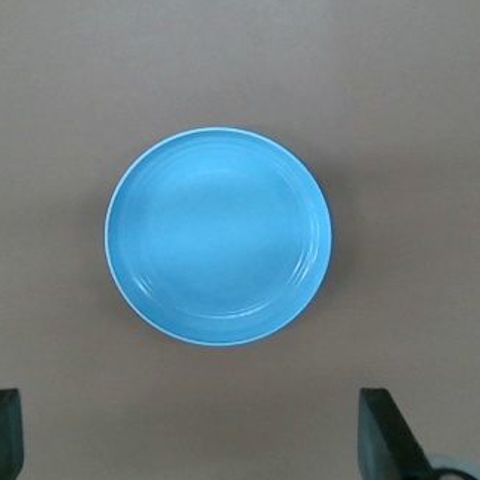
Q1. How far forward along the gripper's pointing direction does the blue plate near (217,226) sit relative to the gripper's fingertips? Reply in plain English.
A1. In the pointing direction, the distance still to close between the jaws and the blue plate near (217,226) is 35 centimetres.

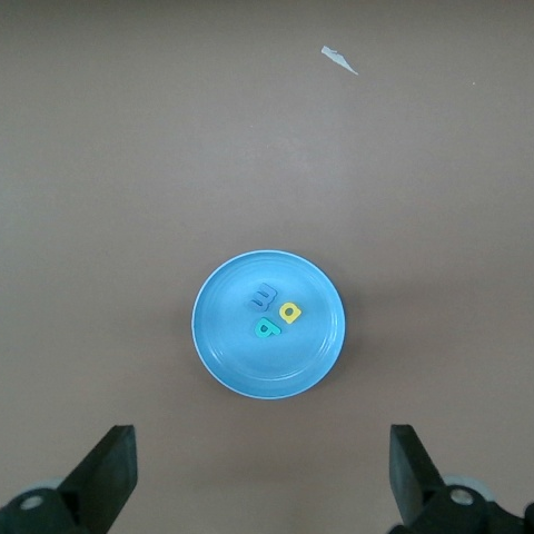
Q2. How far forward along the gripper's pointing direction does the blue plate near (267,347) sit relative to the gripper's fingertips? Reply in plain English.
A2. In the pointing direction, the distance still to close between the jaws and the blue plate near (267,347) is 41 centimetres.

